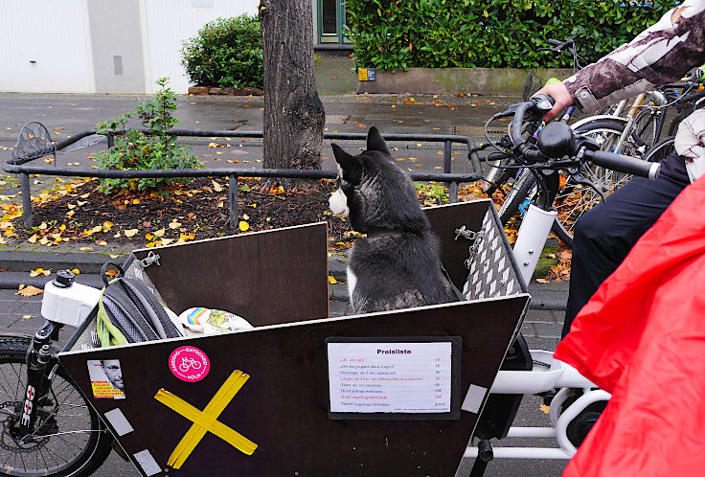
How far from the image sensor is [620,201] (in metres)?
2.11

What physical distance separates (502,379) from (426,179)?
8.53 feet

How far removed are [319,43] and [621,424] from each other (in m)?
18.5

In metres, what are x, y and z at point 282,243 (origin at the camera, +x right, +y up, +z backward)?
(-0.33, -0.02, -2.84)

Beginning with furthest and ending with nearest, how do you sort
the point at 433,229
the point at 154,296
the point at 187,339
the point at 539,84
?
the point at 539,84 → the point at 433,229 → the point at 154,296 → the point at 187,339

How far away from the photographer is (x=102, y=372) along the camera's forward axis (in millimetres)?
1891

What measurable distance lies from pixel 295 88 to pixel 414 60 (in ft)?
22.2

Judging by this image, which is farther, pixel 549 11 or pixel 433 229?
pixel 549 11

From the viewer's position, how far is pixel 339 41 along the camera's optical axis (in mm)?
18531

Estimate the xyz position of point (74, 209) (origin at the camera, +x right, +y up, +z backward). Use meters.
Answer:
(-2.67, 0.28, -5.85)

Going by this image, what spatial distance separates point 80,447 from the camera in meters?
2.60

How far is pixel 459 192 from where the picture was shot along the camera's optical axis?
21.9 feet

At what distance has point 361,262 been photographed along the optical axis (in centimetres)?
256

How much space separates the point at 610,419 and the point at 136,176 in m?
4.49

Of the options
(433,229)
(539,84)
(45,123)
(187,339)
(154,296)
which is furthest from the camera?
(45,123)

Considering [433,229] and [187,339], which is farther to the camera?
[433,229]

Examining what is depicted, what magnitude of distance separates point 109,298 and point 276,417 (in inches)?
27.8

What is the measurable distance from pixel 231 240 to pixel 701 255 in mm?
1950

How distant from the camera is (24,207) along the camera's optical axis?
5.43 m

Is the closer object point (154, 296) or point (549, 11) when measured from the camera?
point (154, 296)

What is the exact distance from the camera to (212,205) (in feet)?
19.2

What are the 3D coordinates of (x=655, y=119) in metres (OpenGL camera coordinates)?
(2.66, 1.05, -5.33)

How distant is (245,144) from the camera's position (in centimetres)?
897
